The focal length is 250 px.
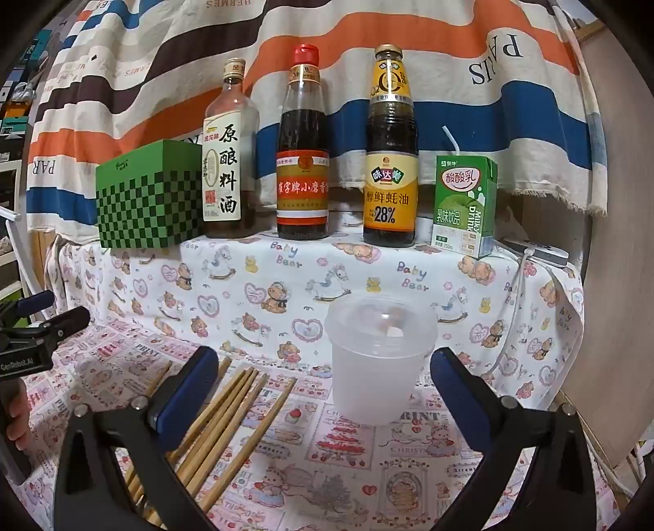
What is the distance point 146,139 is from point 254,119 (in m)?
0.22

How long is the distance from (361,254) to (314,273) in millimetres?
52

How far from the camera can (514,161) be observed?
6.78 inches

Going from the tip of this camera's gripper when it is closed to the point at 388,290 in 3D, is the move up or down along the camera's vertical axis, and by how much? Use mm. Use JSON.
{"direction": "up", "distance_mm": 21}

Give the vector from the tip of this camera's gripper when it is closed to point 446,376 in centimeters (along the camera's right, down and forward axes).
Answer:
(4.7, 0.4, -4.4)

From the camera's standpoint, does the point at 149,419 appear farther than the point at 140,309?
No

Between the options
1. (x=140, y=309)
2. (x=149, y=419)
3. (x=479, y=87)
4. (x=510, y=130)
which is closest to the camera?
(x=149, y=419)

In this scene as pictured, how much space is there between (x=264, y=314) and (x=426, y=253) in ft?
0.62

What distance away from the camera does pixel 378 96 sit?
21.0 centimetres

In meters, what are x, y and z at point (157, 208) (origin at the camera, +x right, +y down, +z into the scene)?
(-0.197, -0.079, 0.237)

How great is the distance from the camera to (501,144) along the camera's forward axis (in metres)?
0.21

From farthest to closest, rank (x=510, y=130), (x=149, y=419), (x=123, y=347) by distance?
(x=123, y=347), (x=510, y=130), (x=149, y=419)

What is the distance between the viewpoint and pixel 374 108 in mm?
219

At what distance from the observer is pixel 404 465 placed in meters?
0.15

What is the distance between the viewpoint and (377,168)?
23.3cm

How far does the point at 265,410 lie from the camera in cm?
21.3

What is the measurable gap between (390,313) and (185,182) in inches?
11.29

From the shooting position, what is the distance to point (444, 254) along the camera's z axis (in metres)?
0.23

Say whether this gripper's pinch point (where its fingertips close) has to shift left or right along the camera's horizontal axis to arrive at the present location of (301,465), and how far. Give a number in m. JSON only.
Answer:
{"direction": "left", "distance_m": 0.019}

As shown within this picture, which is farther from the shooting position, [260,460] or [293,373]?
[293,373]

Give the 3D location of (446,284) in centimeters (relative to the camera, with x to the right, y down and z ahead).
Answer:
(12.2, 0.9, 23.2)

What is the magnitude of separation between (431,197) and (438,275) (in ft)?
0.38

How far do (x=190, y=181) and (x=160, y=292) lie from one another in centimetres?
15.8

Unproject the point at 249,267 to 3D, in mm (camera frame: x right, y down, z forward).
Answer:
(-83, -9, 265)

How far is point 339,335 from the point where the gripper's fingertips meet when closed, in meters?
0.06

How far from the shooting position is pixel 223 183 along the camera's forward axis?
27.0cm

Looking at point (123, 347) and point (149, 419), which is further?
point (123, 347)
